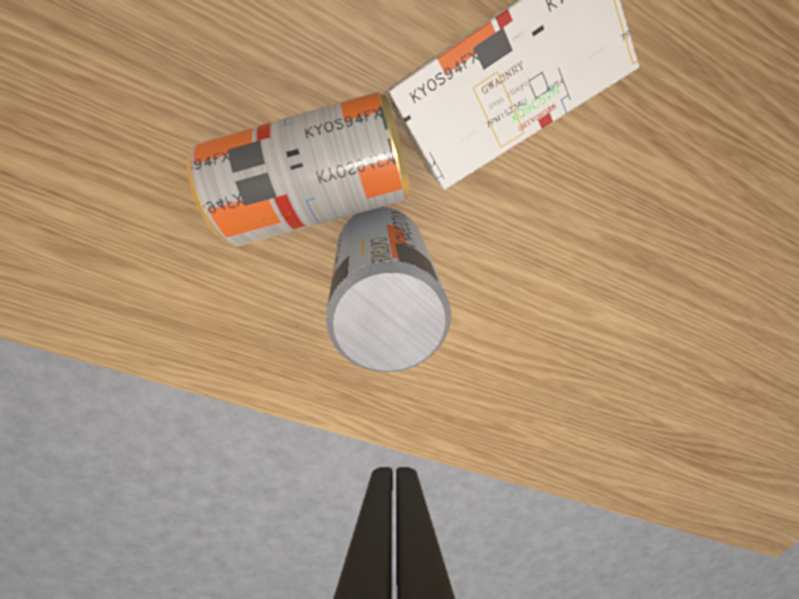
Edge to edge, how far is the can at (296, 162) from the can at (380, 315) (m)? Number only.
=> 0.006
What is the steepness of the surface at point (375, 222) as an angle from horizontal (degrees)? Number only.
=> 90
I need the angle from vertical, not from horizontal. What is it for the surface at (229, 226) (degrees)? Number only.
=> 64
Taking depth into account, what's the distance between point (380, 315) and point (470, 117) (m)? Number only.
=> 0.119
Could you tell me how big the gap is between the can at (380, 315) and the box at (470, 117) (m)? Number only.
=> 0.034
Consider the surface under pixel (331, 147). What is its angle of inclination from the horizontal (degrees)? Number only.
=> 22
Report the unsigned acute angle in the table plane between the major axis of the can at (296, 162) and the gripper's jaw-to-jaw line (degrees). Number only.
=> 15
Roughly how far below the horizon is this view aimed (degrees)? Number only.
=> 63
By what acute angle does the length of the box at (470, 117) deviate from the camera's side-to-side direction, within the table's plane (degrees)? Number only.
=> 32
